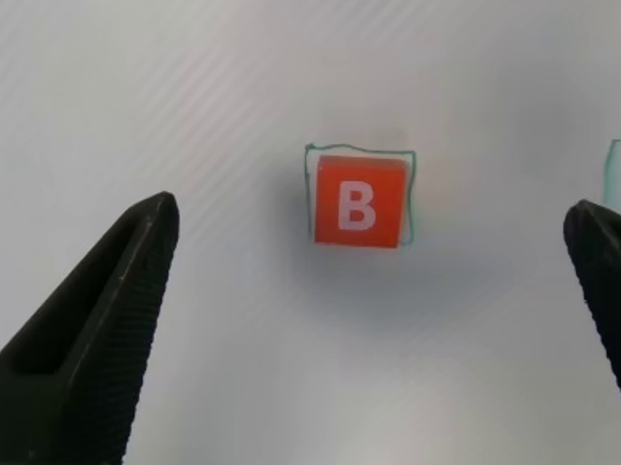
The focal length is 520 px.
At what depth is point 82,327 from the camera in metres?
0.088

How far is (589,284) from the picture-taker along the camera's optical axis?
0.111m

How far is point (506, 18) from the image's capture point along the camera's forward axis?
0.167 m

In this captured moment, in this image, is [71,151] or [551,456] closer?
[71,151]

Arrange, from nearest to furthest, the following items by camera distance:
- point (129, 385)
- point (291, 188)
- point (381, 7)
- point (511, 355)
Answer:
point (129, 385) < point (381, 7) < point (291, 188) < point (511, 355)

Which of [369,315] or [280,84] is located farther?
[369,315]

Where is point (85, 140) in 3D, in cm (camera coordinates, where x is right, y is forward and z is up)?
(-8.1, 19.1, 3.4)

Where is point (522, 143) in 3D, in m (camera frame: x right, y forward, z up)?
(0.075, 0.182, 0.032)

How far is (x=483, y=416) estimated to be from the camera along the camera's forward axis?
0.736 ft

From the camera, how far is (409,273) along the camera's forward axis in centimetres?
20.2

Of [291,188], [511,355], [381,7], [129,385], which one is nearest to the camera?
[129,385]

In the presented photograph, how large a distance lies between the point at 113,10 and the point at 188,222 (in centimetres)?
7.7

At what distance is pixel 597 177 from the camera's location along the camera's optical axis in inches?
7.25

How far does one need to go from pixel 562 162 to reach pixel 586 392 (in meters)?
0.103

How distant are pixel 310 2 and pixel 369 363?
141 millimetres

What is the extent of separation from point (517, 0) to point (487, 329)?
12.3 cm

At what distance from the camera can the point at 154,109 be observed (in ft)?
0.607

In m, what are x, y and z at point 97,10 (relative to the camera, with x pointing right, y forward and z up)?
(-0.071, 0.175, 0.074)

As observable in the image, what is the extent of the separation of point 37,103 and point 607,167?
0.206 meters

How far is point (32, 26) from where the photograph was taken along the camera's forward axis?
0.178 m

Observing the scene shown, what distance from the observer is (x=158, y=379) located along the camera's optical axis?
0.740 feet

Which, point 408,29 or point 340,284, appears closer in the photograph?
point 408,29

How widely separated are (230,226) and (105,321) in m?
0.115
